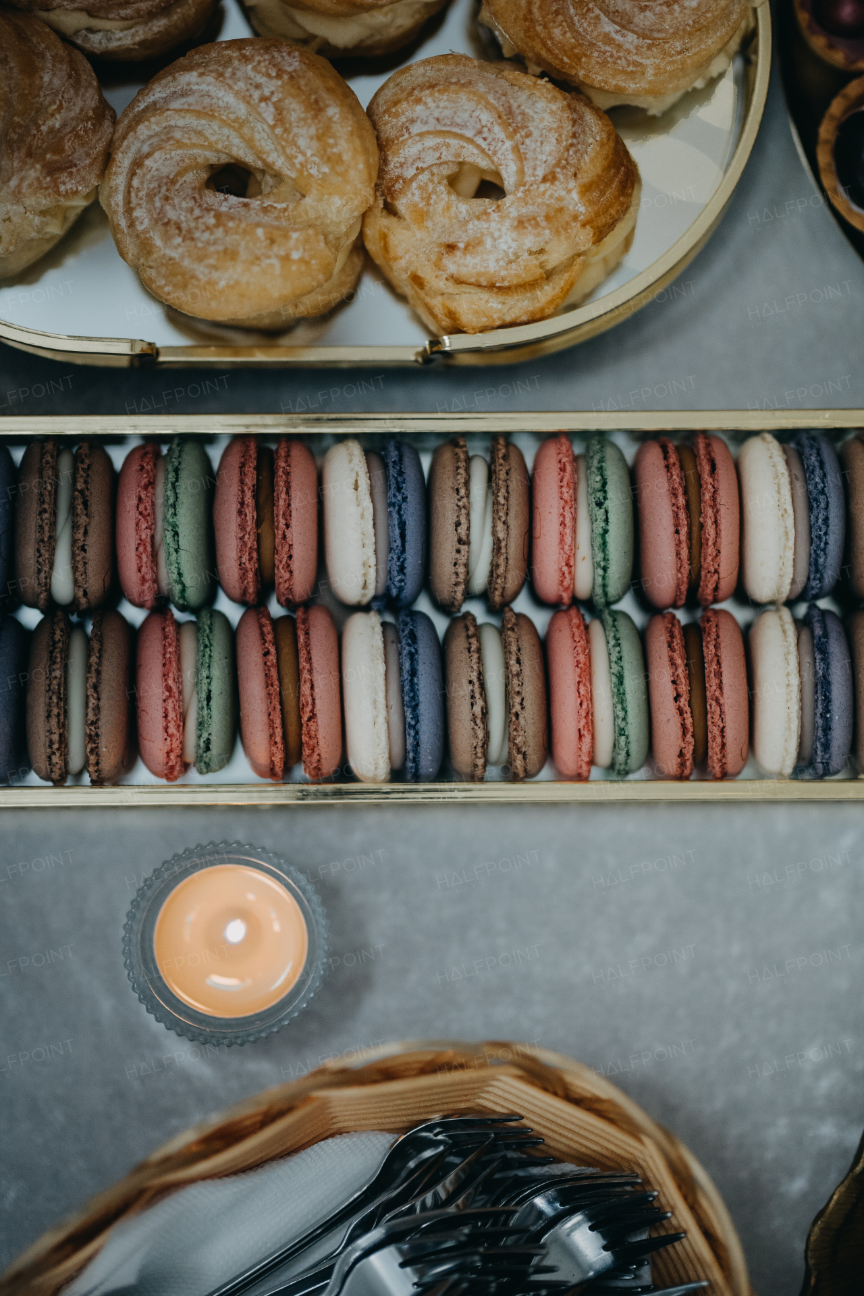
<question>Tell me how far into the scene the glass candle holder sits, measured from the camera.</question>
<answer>0.307 m</answer>
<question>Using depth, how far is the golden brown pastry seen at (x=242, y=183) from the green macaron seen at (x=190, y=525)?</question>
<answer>0.098 m</answer>
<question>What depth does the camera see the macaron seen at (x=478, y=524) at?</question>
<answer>0.297 m</answer>
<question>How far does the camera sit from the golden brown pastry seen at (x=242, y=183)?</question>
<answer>0.303 m</answer>
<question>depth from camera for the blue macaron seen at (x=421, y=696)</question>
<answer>0.294 m</answer>
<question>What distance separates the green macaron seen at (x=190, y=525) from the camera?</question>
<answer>0.290 m</answer>
